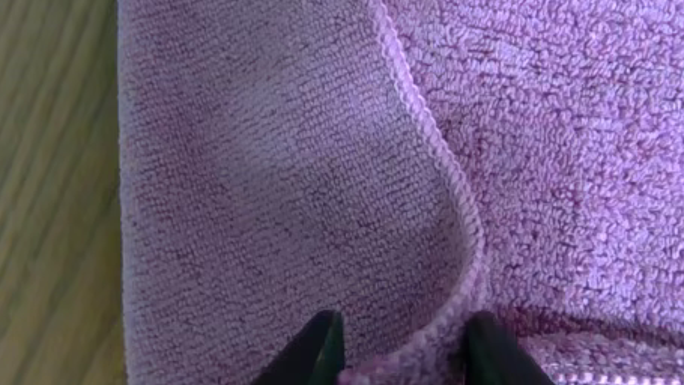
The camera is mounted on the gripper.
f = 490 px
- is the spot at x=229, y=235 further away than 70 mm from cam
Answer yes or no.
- Yes
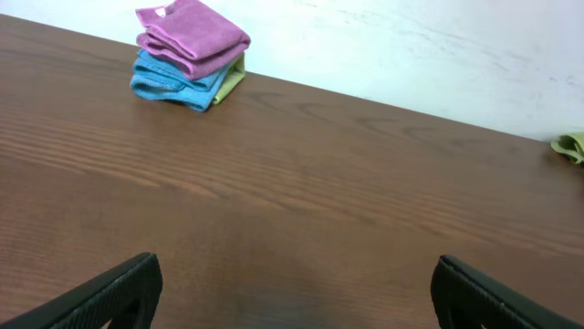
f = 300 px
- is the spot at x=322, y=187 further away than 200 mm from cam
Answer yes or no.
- Yes
